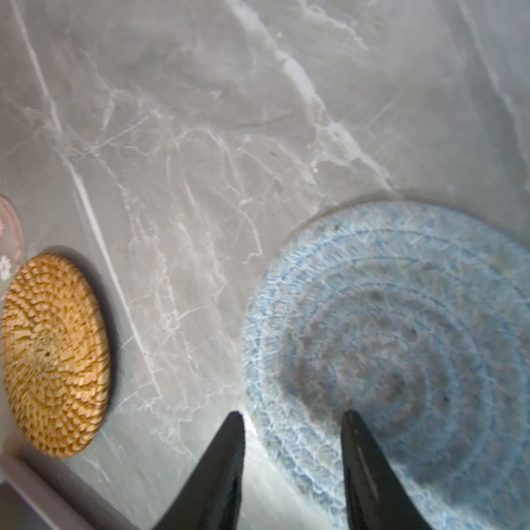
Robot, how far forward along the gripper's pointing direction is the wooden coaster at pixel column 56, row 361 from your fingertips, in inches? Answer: Approx. 2.6 inches
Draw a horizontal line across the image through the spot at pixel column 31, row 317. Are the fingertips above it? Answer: No
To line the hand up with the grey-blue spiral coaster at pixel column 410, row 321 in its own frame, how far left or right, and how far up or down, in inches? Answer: Right 1.5 inches, then up 1.1 inches
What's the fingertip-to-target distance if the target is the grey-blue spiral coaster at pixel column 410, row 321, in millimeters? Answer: Approx. 49 millimeters
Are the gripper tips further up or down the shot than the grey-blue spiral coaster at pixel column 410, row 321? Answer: Down
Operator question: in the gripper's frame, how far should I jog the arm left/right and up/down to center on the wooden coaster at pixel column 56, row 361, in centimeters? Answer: Left 13.3 centimeters, then down 4.0 centimeters
